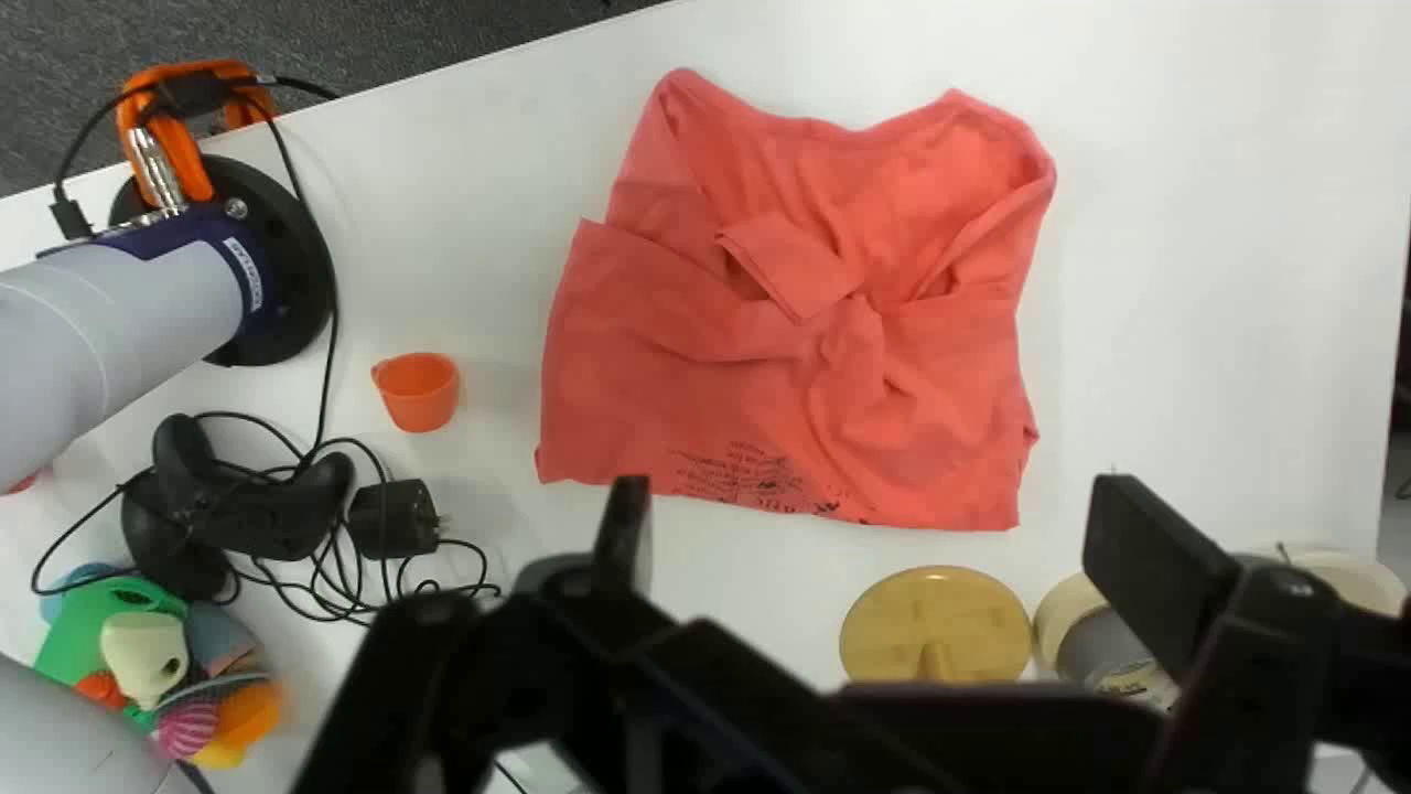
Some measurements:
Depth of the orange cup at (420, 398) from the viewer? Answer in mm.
595 millimeters.
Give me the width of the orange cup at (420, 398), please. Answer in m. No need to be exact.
0.06 meters.
